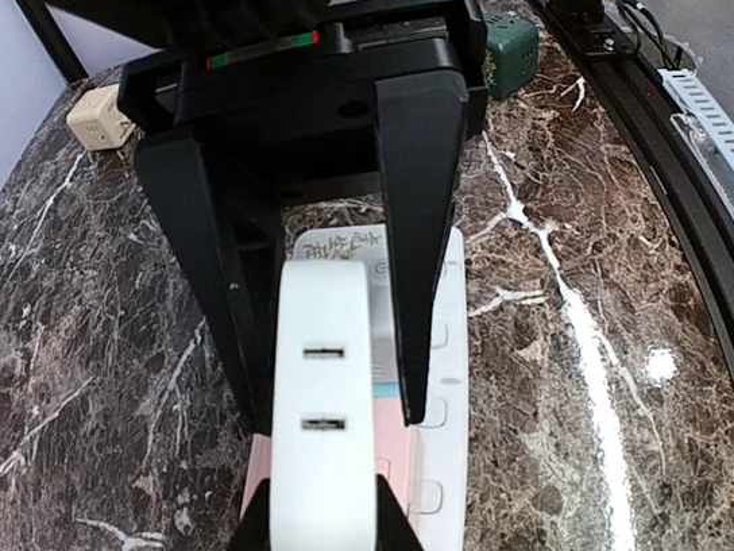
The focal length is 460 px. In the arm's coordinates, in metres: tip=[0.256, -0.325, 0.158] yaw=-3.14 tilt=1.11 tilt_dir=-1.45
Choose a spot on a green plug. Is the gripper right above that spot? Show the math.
Green plug: pixel (514, 38)
Going straight down, the gripper lands at: (324, 496)
Offset right in the picture ≈ 0.150 m
Offset up in the picture ≈ 0.327 m
Picture right, in the arm's axes = (cos(yaw), sin(yaw)) = (cos(-3.14), sin(-3.14)) = (-1.000, -0.002)
Picture up, in the arm's axes = (-sin(yaw), cos(yaw)) = (0.002, -1.000)
Move = offset right · picture right + offset up · picture up = 0.150 · (-1.000, -0.002) + 0.327 · (0.002, -1.000) = (-0.149, -0.327) m
New position = tip + move = (0.256, -0.325) + (-0.149, -0.327) = (0.107, -0.652) m
Distance to move = √((-0.149)² + (-0.327)²) = 0.359 m
Lined up (within 0.02 m)? 0.359 ≥ 0.02, so no
